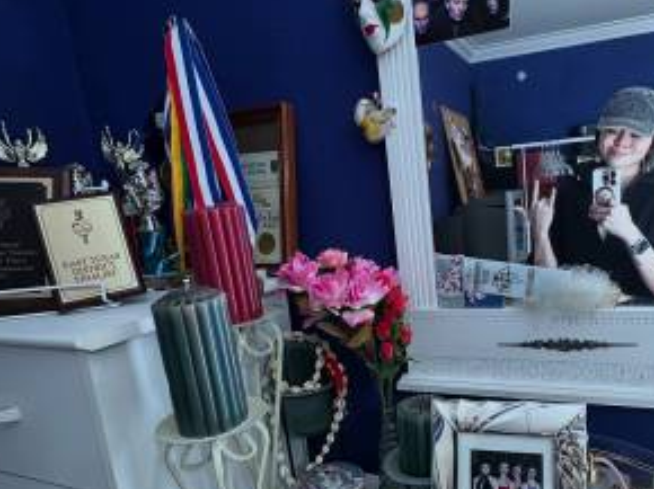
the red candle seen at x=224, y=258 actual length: 5 inches
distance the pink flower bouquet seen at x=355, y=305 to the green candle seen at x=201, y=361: 8 inches
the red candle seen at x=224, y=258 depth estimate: 27 inches
